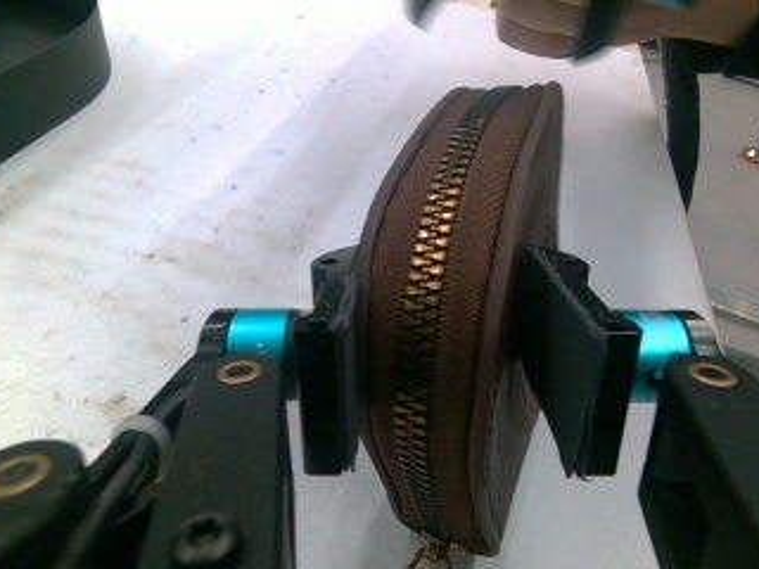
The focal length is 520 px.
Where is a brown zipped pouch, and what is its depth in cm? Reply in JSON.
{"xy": [454, 295], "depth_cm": 8.2}
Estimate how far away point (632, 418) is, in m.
0.17
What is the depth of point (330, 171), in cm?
22.6
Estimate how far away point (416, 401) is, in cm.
8.3
